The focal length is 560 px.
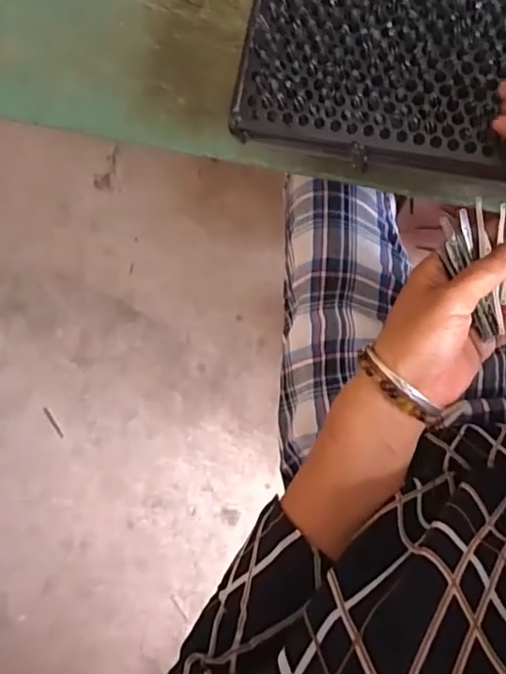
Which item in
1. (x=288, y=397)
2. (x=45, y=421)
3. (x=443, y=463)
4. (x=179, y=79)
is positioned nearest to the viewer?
(x=443, y=463)

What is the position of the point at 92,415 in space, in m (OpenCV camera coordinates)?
(-0.309, 0.143, 1.261)

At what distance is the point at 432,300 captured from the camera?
12.41 inches

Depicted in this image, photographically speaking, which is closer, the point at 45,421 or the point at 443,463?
the point at 443,463

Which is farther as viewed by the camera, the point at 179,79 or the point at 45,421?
the point at 45,421

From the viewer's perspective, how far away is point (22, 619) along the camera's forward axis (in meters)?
1.391

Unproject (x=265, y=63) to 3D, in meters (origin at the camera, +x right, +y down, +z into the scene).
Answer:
(0.011, -0.194, 0.371)

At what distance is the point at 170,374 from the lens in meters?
1.175

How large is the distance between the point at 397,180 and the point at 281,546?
0.889ft

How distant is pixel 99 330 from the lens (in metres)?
1.224

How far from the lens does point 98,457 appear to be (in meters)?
1.285

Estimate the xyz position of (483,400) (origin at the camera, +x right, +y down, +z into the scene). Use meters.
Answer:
(0.193, 0.049, 0.441)

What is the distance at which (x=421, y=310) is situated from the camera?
316 mm

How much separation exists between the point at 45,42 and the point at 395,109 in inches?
13.29

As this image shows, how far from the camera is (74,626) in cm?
135.2

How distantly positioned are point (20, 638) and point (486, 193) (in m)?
1.394

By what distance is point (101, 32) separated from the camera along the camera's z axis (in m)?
0.488

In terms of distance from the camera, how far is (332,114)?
14.35 inches

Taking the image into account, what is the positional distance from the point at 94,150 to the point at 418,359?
3.354 feet

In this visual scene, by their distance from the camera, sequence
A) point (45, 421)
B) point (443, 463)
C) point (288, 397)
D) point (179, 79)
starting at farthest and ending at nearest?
point (45, 421), point (288, 397), point (179, 79), point (443, 463)

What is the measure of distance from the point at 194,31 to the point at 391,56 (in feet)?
0.652

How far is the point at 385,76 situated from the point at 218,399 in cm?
87.3
